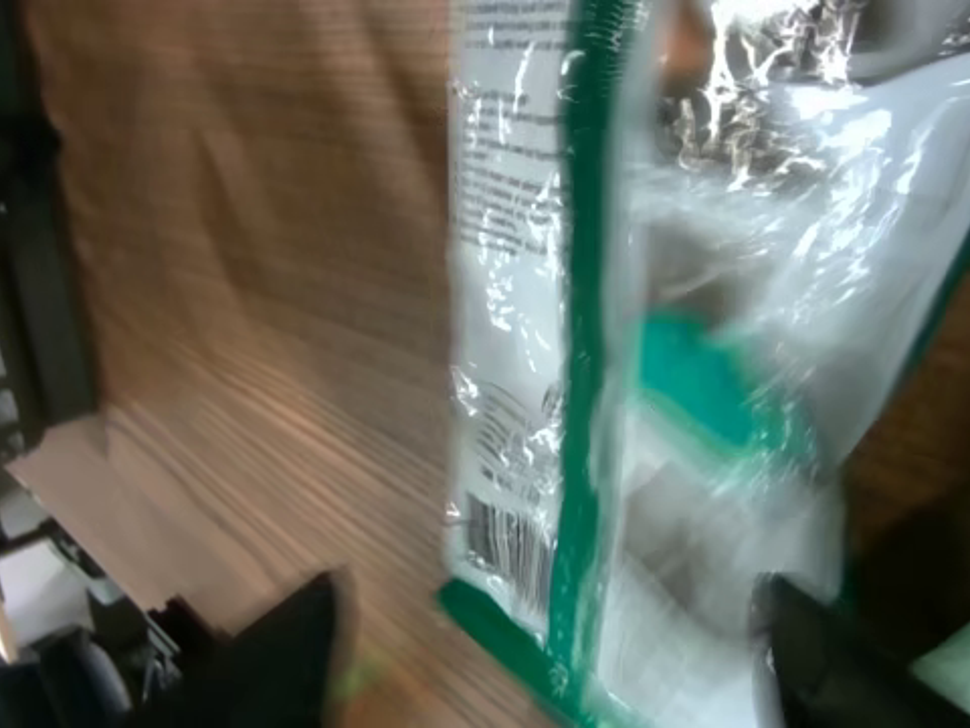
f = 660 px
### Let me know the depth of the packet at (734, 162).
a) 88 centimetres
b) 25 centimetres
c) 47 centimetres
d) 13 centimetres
d) 13 centimetres

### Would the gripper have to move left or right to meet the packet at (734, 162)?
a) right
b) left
a) right

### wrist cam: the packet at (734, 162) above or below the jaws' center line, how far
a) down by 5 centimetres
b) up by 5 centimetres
b) up by 5 centimetres

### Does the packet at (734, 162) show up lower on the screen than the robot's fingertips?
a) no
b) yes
a) no

